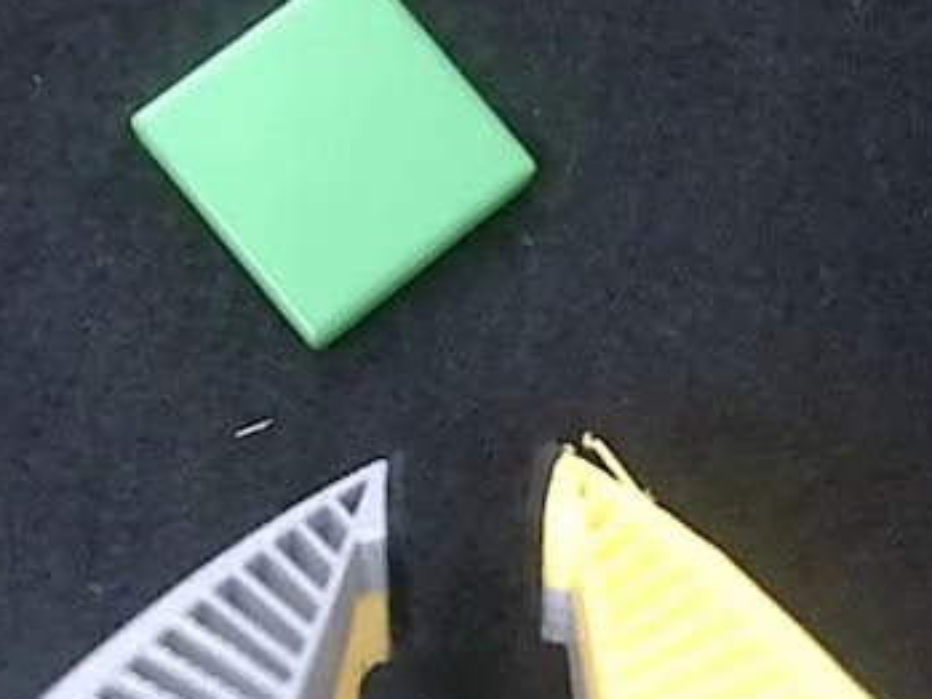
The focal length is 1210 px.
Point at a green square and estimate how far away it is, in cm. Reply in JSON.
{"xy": [335, 153], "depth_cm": 14.0}
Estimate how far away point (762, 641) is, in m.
0.101
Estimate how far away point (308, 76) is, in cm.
14.1
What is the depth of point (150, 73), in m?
0.147
